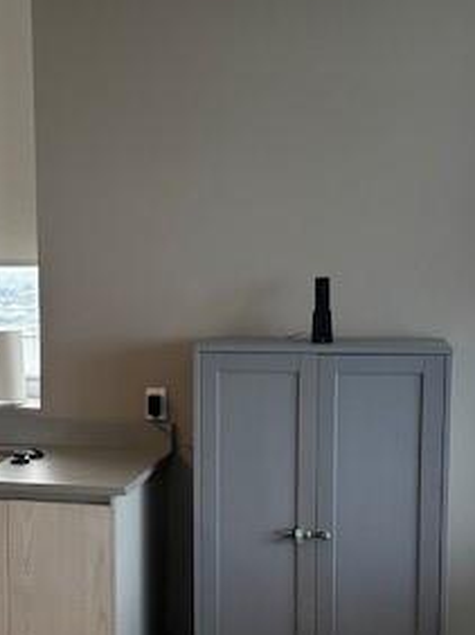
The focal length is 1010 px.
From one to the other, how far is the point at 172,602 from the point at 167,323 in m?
1.04

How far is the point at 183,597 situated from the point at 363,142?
5.74 feet

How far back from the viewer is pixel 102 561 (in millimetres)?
3051

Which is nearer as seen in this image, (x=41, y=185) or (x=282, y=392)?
(x=282, y=392)

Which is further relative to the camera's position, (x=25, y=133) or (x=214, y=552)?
(x=25, y=133)

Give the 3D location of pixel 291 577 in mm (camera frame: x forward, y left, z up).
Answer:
(3187, -172, -828)

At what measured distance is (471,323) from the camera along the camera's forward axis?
350 centimetres

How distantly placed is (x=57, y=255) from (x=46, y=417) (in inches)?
23.9

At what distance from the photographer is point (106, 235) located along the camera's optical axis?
368 centimetres

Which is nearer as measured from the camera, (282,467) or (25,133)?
(282,467)

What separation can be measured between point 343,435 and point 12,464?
113 cm

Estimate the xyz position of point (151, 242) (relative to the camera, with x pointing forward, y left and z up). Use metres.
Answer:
(3.66, 0.31, 0.27)

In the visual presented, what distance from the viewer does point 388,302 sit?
11.6 feet

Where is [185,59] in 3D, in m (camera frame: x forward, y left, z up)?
(3.61, 0.19, 0.90)

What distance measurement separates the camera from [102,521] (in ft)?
9.99

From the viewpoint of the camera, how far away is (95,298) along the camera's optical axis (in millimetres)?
3701

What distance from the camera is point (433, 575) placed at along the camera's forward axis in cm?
312

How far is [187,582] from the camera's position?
3.67 m

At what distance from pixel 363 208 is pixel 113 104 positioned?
3.15 ft

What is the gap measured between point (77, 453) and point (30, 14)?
1.64 metres

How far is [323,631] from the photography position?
10.4ft
